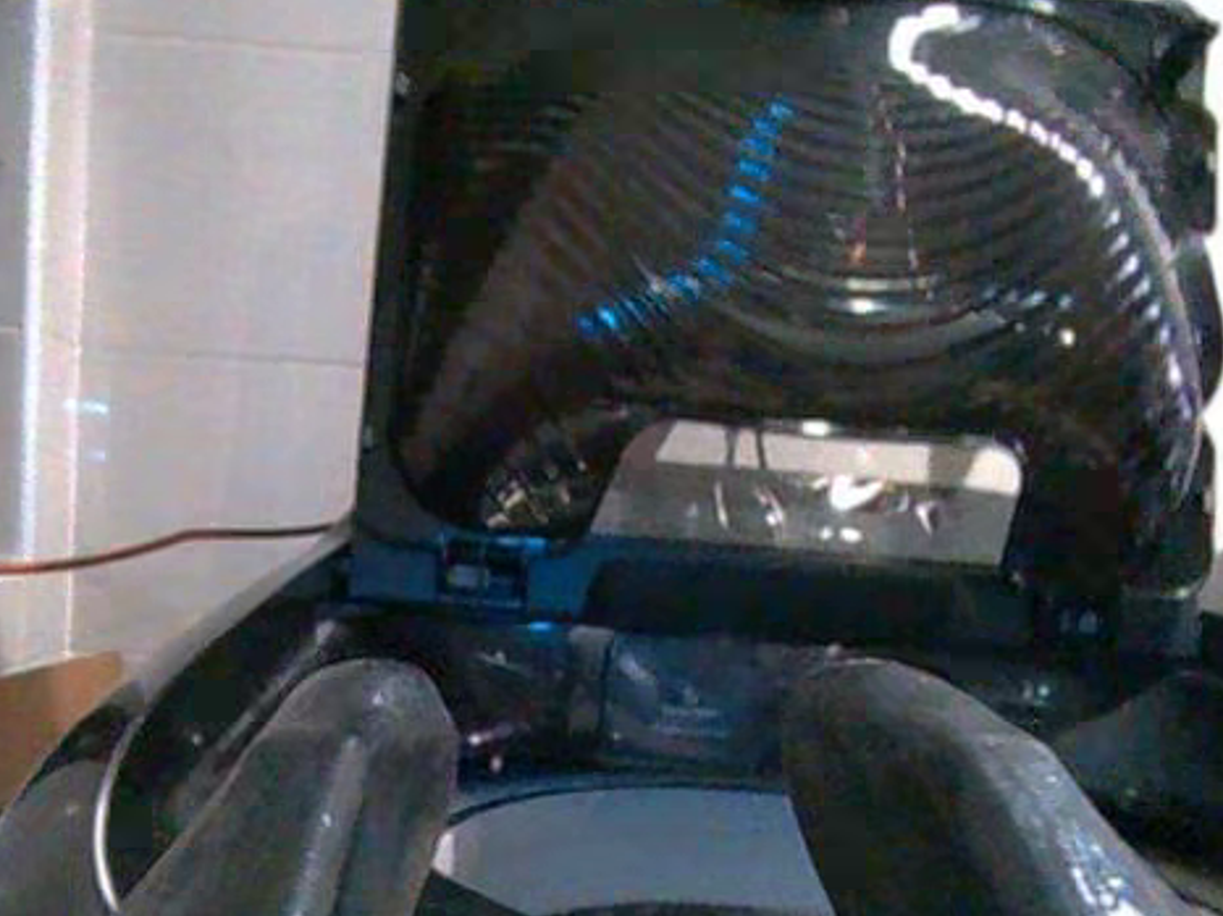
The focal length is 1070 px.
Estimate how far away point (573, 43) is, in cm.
60.6
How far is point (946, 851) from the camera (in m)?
0.07
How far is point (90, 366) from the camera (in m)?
1.07
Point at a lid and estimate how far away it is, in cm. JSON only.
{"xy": [759, 200], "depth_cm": 58.5}
